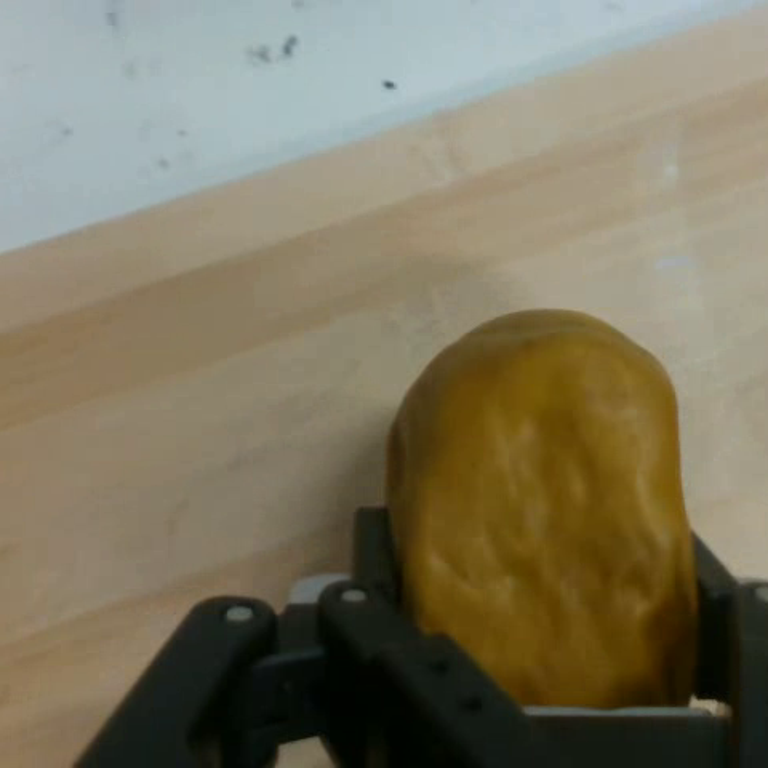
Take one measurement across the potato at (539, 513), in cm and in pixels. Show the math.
Physical span ≈ 4.4 cm
Edge pixels: (392, 528), (683, 499)
Apparent span = √((683 − 392)² + (528 − 499)²) = 292 px
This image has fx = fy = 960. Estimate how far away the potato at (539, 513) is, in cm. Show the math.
Depth = focal length × physical span ÷ apparent span = 960 × 4.4 ÷ 292 = 14.5 cm
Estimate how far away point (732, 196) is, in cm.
24.8
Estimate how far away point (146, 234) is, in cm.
24.9
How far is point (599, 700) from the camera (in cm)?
13.5
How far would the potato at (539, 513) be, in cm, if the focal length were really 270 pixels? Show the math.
Depth = focal length × physical span ÷ apparent span = 270 × 4.4 ÷ 292 = 4.1 cm
